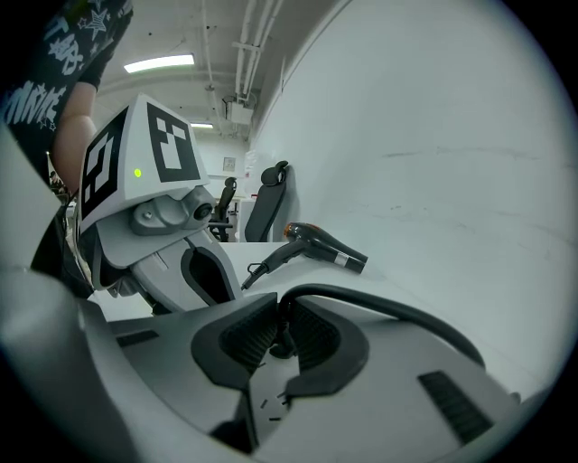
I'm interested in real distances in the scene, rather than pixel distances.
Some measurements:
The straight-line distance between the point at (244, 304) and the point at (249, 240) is nine hundred fifty-nine millimetres.
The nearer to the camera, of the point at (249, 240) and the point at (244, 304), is the point at (244, 304).
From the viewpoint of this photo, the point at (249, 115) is two thousand six hundred three millimetres away.
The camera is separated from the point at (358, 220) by three hundred eighty-three millimetres.
